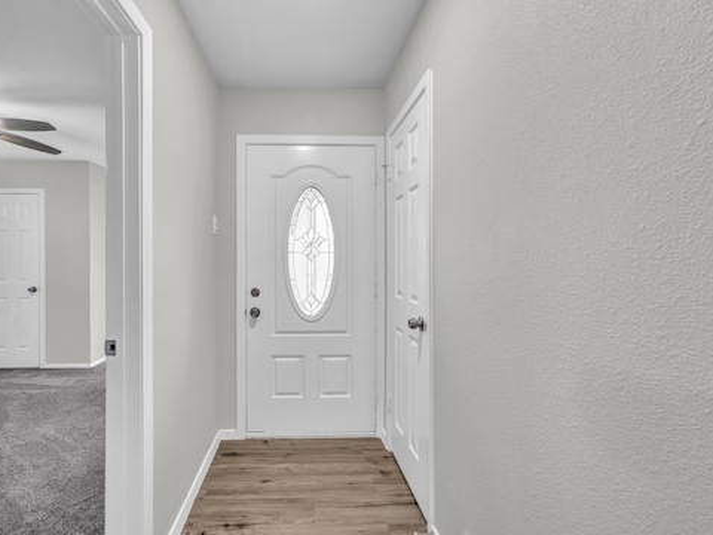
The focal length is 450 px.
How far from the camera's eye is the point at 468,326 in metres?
1.59

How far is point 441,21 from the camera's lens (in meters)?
1.83

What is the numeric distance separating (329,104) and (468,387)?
212 centimetres

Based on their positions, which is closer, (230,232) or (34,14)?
(34,14)

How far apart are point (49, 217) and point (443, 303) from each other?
15.9 ft

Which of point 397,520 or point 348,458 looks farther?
point 348,458

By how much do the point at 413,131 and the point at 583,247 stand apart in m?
1.52

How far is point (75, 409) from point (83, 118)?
2.37 metres

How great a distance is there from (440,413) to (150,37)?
5.95ft

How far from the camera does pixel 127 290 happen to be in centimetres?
145

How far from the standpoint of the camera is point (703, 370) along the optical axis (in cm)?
70

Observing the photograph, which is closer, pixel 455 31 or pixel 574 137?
pixel 574 137

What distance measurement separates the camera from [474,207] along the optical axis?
5.02ft

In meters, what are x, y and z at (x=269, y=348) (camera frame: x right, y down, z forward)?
(-0.58, 0.54, 2.94)

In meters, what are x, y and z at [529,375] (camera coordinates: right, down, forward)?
(0.43, 0.27, 1.18)

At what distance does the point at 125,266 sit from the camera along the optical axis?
1451 millimetres

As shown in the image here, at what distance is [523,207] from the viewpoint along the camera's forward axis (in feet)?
3.94

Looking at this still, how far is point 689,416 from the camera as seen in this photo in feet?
2.37

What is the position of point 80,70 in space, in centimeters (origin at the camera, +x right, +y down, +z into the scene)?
(-171, -122, 263)

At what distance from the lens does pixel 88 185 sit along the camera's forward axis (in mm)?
4818

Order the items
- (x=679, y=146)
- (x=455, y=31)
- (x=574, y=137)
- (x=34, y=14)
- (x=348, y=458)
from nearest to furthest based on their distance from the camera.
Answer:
1. (x=679, y=146)
2. (x=574, y=137)
3. (x=455, y=31)
4. (x=34, y=14)
5. (x=348, y=458)

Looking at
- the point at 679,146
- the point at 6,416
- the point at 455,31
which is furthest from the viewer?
the point at 6,416

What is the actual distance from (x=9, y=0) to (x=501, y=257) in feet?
7.86
